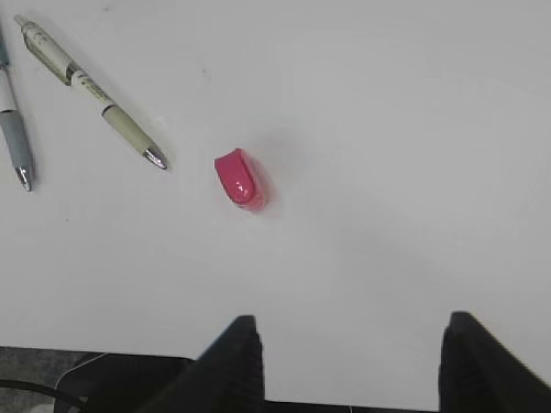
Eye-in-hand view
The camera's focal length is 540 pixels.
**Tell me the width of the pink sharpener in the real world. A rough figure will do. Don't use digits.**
two centimetres

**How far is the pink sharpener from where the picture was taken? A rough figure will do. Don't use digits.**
thirty-three centimetres

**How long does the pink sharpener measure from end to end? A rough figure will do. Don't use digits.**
four centimetres

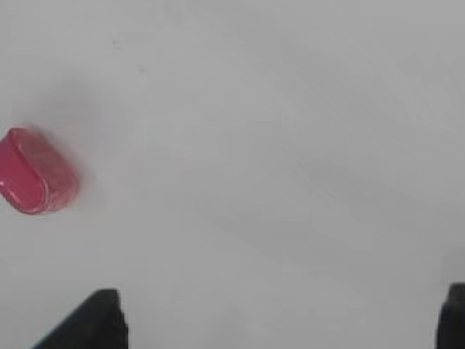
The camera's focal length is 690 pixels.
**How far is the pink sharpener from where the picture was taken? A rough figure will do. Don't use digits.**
twenty-nine centimetres

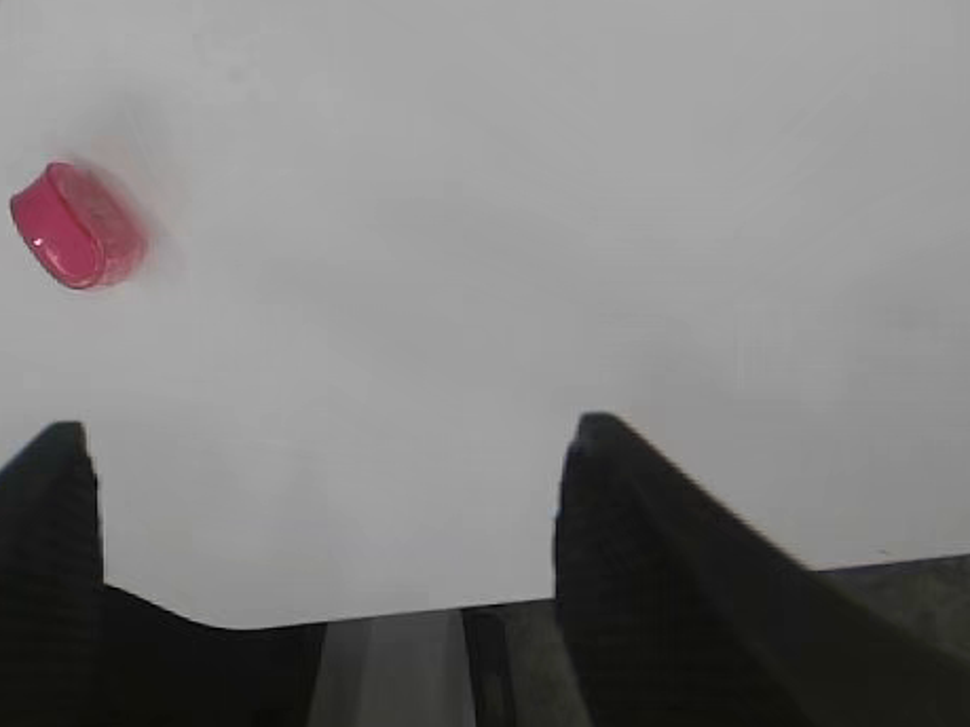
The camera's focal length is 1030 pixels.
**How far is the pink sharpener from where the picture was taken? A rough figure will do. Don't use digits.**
thirty centimetres

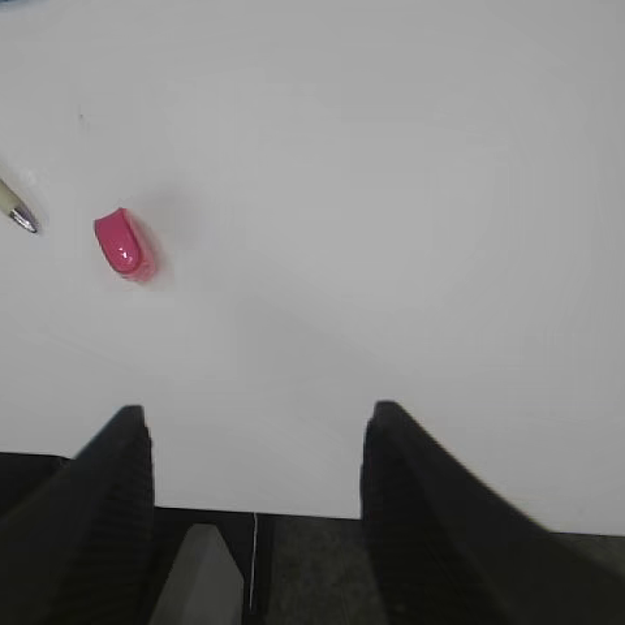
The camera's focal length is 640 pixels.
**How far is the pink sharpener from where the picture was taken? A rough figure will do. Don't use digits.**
thirty-three centimetres

